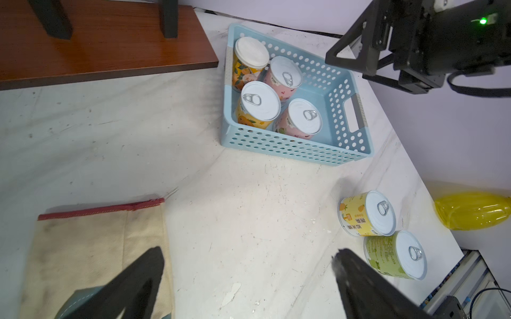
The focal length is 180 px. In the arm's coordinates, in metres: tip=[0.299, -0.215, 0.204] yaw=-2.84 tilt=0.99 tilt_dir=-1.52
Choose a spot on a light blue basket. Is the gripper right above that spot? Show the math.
Light blue basket: pixel (318, 150)
Going straight down, the gripper lands at: (203, 256)
Gap right in the picture: about 0.176 m
Gap up in the picture: about 0.160 m
Picture right, in the arm's axes = (cos(yaw), sin(yaw)) = (cos(-2.84), sin(-2.84)) = (-0.955, -0.297)
Picture up, in the arm's axes = (-sin(yaw), cos(yaw)) = (0.297, -0.955)
Move = gap right * picture right + gap up * picture up = 0.176 * (-0.955, -0.297) + 0.160 * (0.297, -0.955) = (-0.121, -0.205) m
Goal = tip + move = (0.299, -0.215) + (-0.121, -0.205) = (0.178, -0.420) m
Length of the move = sqrt((-0.121)^2 + (-0.205)^2) = 0.238 m
Lined up (within 0.02 m)? 0.238 >= 0.02, so no
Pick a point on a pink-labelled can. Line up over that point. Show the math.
Pink-labelled can: pixel (299, 123)
Going straight down, the gripper lands at: (203, 256)
Gap right in the picture: about 0.137 m
Gap up in the picture: about 0.200 m
Picture right, in the arm's axes = (cos(yaw), sin(yaw)) = (cos(-2.84), sin(-2.84)) = (-0.955, -0.297)
Picture up, in the arm's axes = (-sin(yaw), cos(yaw)) = (0.297, -0.955)
Move = gap right * picture right + gap up * picture up = 0.137 * (-0.955, -0.297) + 0.200 * (0.297, -0.955) = (-0.071, -0.232) m
Goal = tip + move = (0.299, -0.215) + (-0.071, -0.232) = (0.228, -0.447) m
Length of the move = sqrt((-0.071)^2 + (-0.232)^2) = 0.243 m
Lined up to begin with (within 0.02 m)? 0.243 >= 0.02, so no
